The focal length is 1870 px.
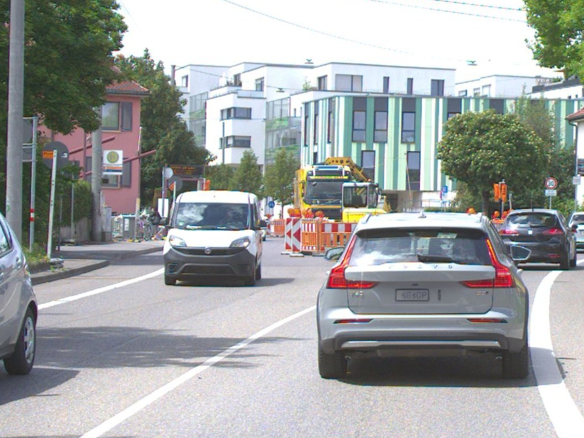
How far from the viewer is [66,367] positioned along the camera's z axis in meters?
17.8

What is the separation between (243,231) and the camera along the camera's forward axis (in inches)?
1435

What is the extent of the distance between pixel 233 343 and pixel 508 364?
18.3 feet

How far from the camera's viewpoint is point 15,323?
15.5 m

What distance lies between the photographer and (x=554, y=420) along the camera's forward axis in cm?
1360

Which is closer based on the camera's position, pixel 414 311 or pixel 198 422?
pixel 198 422

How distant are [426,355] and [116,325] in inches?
367

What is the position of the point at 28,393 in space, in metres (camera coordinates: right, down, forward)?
(-2.16, 1.42, 15.45)

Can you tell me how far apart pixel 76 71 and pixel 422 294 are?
39.8m

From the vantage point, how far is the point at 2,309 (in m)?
15.2

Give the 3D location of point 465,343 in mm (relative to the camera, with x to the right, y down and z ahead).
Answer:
(1424, 1010, 15307)

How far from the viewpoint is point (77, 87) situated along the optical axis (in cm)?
4971

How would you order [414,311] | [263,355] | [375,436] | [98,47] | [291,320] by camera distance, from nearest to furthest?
1. [375,436]
2. [414,311]
3. [263,355]
4. [291,320]
5. [98,47]

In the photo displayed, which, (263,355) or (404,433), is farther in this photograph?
(263,355)

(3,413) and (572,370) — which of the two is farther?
(572,370)

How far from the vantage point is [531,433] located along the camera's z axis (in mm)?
12884

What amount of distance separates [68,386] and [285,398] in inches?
78.9

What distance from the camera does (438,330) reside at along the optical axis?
15.3 metres

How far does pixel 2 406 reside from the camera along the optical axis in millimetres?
14340

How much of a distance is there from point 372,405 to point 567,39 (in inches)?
1229

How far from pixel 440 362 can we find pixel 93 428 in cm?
390

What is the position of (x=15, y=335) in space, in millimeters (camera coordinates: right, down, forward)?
(-2290, 962, 15647)

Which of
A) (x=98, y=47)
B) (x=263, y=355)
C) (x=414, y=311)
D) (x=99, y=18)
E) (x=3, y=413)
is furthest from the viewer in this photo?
(x=99, y=18)
